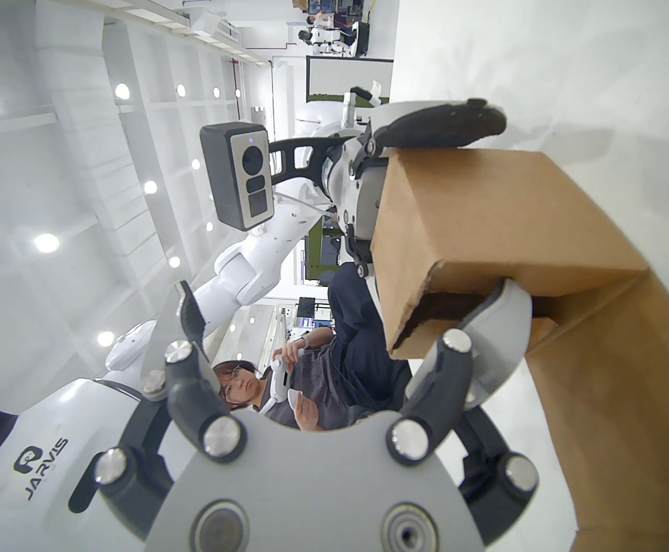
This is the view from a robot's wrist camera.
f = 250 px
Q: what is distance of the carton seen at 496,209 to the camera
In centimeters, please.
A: I'd say 9.4 cm.
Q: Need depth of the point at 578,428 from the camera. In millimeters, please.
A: Looks like 93 mm.
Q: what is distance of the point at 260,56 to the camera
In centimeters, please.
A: 551.9 cm.
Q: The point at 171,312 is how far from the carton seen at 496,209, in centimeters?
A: Around 13.4 cm.
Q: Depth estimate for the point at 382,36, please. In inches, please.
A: Looks like 110.5 in.
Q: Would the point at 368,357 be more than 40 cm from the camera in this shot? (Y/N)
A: Y
